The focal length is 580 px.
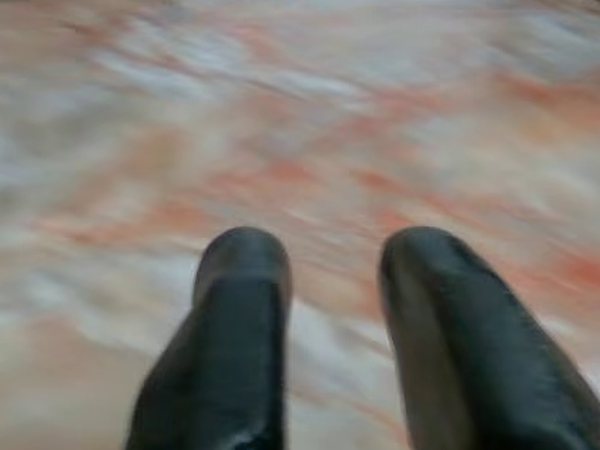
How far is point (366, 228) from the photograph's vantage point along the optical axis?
31.2 centimetres

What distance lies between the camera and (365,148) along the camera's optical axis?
390 mm

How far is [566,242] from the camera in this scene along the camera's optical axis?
0.297 meters

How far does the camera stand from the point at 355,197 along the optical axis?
0.338 metres

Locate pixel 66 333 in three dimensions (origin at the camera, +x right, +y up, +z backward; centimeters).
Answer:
(-10.7, -5.0, -24.8)

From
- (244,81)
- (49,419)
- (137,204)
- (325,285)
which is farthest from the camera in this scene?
(244,81)

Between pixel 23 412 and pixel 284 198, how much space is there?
0.184m

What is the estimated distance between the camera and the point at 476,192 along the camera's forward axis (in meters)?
0.339

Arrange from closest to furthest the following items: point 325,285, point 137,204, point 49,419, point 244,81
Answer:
point 49,419 → point 325,285 → point 137,204 → point 244,81

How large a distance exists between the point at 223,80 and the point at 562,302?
34.7 cm

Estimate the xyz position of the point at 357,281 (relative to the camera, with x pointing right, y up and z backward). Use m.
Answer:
(0.027, -0.028, -0.276)

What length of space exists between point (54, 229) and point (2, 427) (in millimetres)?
137

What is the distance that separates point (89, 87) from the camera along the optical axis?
504 millimetres

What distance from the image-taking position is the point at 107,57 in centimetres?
57.6

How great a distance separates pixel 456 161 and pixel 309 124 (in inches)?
4.40

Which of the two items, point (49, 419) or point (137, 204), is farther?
point (137, 204)

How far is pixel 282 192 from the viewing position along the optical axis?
345 mm

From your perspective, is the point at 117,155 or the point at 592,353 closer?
the point at 592,353

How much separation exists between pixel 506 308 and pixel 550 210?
0.272 m

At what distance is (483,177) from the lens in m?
0.354

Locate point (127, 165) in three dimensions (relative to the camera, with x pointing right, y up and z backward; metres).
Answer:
(-0.118, 0.040, -0.379)

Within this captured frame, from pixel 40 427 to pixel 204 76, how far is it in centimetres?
37.6

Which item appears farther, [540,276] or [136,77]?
[136,77]
